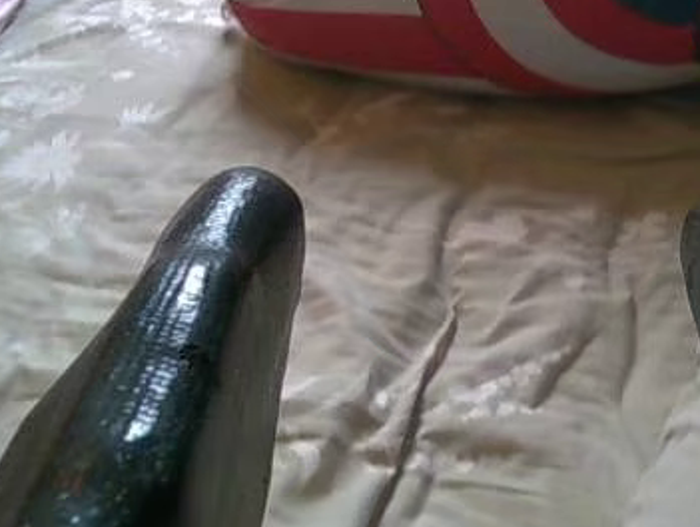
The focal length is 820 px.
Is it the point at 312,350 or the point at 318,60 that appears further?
the point at 318,60

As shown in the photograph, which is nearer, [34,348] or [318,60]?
[34,348]

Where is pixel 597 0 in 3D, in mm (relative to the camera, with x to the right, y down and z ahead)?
(223, -237, 689)

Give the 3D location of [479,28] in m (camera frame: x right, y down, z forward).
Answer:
(0.122, -0.222, 0.736)

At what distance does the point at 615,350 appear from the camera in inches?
22.89

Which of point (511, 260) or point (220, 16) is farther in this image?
point (220, 16)

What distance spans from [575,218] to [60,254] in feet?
1.429

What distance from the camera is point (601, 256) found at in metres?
0.653

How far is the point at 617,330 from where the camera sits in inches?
23.45

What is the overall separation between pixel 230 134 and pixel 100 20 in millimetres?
326

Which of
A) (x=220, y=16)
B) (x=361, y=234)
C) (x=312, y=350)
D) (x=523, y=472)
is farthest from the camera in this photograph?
(x=220, y=16)

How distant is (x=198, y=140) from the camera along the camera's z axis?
81.5 cm

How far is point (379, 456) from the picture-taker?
52.4 cm

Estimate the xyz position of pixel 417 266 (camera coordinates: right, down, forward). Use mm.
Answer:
(56, 2, 659)

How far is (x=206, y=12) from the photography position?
3.366 ft

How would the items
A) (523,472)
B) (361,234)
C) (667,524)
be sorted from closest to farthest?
(667,524), (523,472), (361,234)

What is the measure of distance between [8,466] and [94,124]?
32.61 inches

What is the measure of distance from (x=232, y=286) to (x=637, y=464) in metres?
0.487

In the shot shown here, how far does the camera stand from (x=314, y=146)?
31.37 inches

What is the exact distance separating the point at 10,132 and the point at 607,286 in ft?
1.975

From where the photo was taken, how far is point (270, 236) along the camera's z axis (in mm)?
89

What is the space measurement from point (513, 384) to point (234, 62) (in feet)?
1.778

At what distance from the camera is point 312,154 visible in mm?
788
